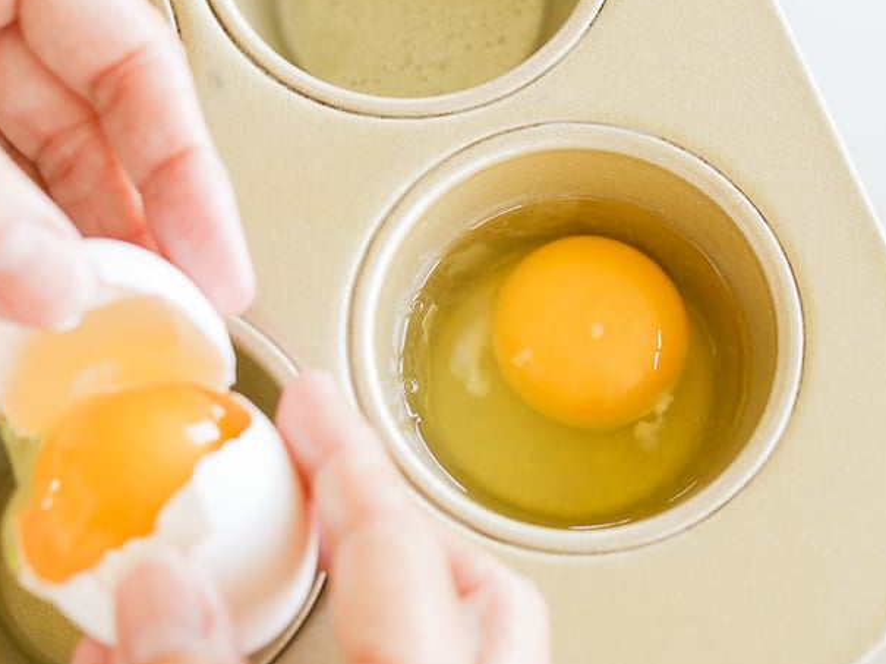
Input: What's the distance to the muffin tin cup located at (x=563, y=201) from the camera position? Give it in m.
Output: The muffin tin cup located at (x=563, y=201) appears at a camera distance of 0.346 m.
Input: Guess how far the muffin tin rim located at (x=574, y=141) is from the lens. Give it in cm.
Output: Measured from the camera, the muffin tin rim located at (x=574, y=141) is 33.0 cm away.
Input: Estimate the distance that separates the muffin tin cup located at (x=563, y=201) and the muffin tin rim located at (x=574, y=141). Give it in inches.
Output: The muffin tin cup located at (x=563, y=201) and the muffin tin rim located at (x=574, y=141) are 0.7 in apart.
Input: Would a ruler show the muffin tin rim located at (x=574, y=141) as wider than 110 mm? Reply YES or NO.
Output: NO
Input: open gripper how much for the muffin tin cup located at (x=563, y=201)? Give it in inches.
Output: Edge to edge, the muffin tin cup located at (x=563, y=201) spans 2.7 in.
